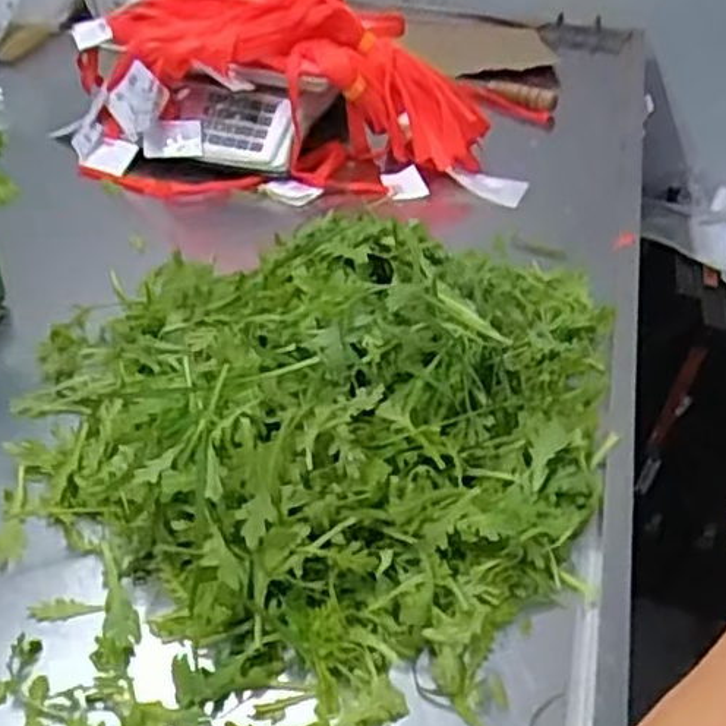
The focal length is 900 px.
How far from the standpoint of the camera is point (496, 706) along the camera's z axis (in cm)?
48.0

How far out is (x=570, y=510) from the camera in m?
0.59

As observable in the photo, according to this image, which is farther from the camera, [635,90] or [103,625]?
[635,90]

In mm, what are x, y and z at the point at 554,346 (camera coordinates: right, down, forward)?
(153, -13, 720)

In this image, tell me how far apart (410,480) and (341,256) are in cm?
20.6

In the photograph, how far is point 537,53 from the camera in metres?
1.29

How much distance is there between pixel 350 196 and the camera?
984mm

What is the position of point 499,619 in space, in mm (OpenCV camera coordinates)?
(82, 153, 527)

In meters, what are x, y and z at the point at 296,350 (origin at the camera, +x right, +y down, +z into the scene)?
(-0.044, -0.008, 0.601)

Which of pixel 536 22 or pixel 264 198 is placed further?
pixel 536 22

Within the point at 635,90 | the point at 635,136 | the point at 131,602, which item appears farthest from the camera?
the point at 635,90

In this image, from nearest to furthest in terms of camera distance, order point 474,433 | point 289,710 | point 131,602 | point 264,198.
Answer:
point 289,710, point 131,602, point 474,433, point 264,198

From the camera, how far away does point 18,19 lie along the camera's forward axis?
45.27 inches

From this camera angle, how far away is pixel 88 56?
97.3 centimetres

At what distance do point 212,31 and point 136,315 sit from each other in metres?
0.36

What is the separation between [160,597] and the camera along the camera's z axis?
537mm

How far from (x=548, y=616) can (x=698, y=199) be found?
1065 mm

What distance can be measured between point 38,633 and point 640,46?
124.1cm

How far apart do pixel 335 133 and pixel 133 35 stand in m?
0.26

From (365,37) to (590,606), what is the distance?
678 millimetres

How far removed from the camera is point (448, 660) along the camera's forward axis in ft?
1.62

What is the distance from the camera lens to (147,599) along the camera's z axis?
1.763 feet

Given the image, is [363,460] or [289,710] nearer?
[289,710]
